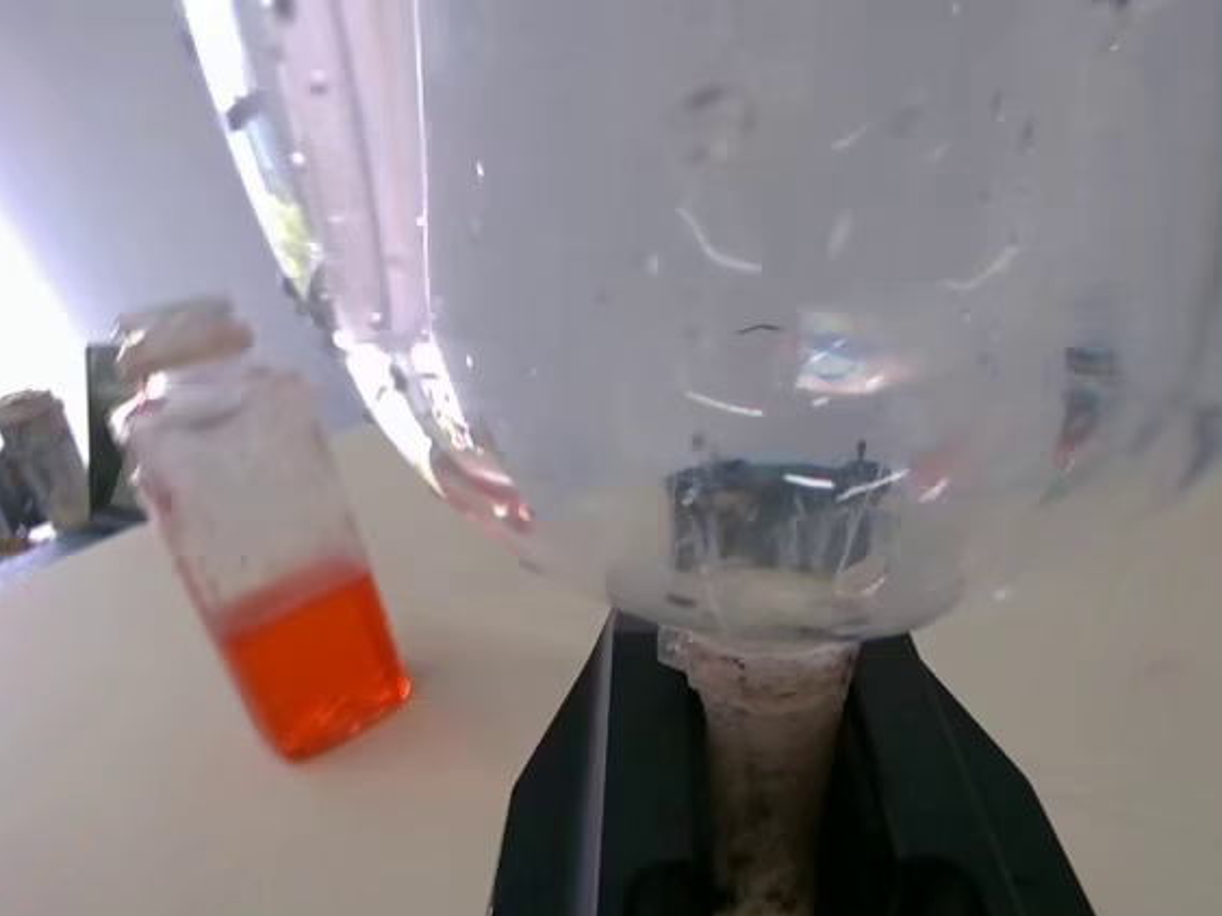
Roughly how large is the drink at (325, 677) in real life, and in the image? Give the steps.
Actual size ~ 6.2 cm
Edge pixels: (284, 584), (351, 735)
Size in pixels = sqrt((351 - 284)**2 + (735 - 584)**2) = 165 px
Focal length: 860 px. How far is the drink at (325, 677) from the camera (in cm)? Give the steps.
Depth = focal length * actual size / size in pixels = 860 * 6.2 / 165 = 32.3 cm
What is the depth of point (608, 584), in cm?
6.1
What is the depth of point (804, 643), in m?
0.061
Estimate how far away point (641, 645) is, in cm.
6.9
